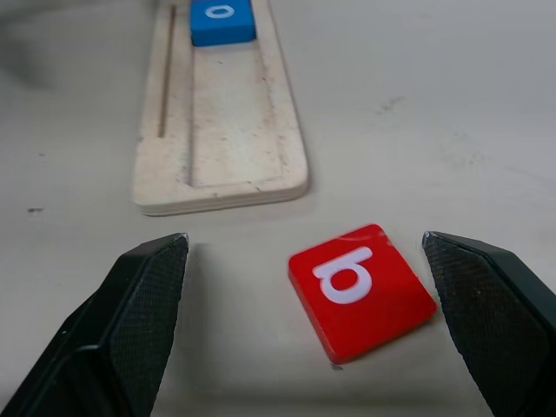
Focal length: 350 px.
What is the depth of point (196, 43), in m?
0.169
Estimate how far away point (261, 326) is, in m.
0.097
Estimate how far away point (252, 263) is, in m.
0.108
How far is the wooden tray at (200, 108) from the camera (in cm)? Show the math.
Physical size ≈ 6.1 cm
Edges: (143, 108), (294, 108)
Size in pixels = 294 - 143 = 151 px
Distance from the camera = focal length · physical size / size in pixels = 350 · 6.1 / 151 = 14.1 cm
